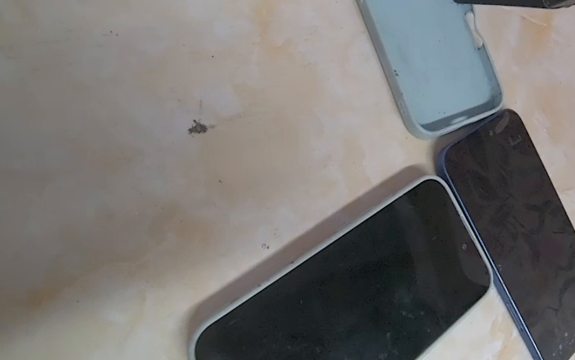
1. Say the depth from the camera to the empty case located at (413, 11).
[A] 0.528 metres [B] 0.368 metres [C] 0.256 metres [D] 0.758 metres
[C] 0.256 metres
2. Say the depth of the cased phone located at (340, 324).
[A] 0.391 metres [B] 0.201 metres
[B] 0.201 metres
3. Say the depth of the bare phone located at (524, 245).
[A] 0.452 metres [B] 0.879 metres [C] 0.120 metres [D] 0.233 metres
[D] 0.233 metres
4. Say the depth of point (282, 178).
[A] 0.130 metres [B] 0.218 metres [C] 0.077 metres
[B] 0.218 metres
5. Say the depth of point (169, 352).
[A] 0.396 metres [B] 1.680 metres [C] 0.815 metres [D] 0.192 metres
[D] 0.192 metres
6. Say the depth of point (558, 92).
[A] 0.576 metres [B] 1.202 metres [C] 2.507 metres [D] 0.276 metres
[D] 0.276 metres
